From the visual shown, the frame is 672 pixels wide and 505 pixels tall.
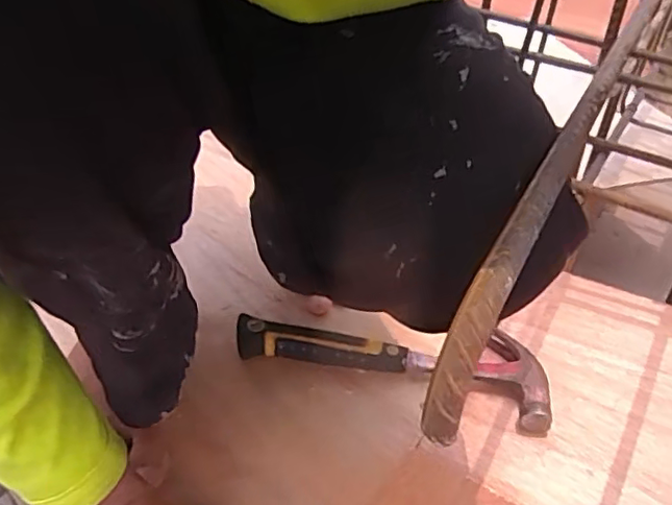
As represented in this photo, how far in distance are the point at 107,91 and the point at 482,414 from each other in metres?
0.388

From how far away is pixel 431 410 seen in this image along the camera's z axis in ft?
0.571

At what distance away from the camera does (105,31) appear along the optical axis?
314 mm

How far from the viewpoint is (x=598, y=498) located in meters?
0.458

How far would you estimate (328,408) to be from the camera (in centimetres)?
52.2

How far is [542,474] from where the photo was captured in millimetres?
472

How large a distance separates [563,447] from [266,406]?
248 mm

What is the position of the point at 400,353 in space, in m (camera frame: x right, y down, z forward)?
(0.057, 0.089, 0.537)

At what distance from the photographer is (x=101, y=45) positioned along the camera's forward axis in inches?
12.36

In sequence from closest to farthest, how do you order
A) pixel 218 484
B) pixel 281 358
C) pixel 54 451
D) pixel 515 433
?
pixel 54 451 → pixel 218 484 → pixel 515 433 → pixel 281 358

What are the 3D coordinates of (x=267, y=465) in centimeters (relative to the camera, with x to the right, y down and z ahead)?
(-5.4, 16.6, 47.1)

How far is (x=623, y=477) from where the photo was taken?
469 millimetres

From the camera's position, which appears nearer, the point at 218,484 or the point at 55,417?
the point at 55,417

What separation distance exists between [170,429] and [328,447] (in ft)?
0.417

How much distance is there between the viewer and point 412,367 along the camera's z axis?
539 millimetres

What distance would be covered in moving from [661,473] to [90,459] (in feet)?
1.375

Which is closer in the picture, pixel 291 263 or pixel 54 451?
pixel 54 451

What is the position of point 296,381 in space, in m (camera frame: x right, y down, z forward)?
(-0.036, 0.116, 0.544)

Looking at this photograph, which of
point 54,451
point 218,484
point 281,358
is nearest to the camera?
point 54,451

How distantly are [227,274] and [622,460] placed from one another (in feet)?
1.310

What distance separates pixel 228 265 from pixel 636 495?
0.425 m

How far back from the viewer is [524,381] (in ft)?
1.714
